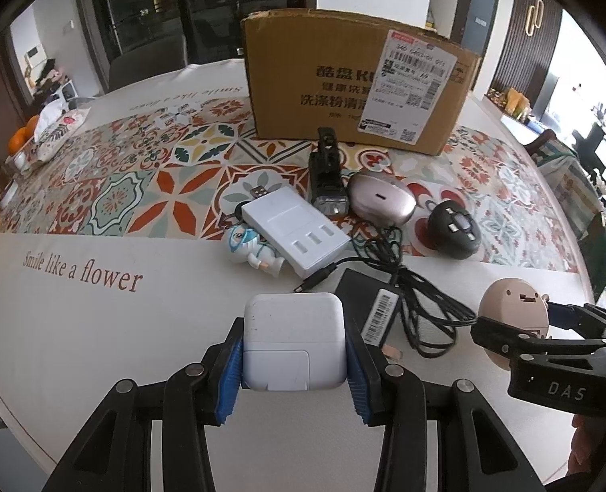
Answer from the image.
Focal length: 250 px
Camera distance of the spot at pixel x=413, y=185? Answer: About 23.8 cm
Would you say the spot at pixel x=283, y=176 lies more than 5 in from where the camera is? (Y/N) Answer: Y
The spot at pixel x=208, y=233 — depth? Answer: About 20.0 cm
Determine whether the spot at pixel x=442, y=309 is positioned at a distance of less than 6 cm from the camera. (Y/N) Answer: N
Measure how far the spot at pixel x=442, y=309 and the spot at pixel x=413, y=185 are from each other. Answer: About 14.7 cm
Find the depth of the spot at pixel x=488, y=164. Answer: About 28.1 cm
